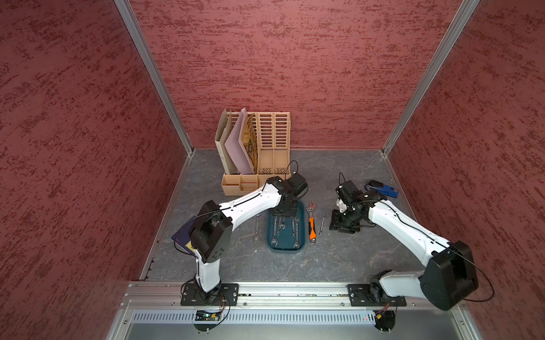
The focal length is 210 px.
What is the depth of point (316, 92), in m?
0.978
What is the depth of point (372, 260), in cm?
84.1
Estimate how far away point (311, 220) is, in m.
0.943
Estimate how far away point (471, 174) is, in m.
0.725
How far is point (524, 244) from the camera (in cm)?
56.5
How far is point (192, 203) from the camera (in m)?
1.000
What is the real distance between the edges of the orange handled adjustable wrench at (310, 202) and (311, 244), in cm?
19.3
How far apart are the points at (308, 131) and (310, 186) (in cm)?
31.7
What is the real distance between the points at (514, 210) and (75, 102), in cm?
127.3
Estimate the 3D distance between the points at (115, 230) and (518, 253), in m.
1.245
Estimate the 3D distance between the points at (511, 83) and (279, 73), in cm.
75.9
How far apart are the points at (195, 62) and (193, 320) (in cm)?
99.6
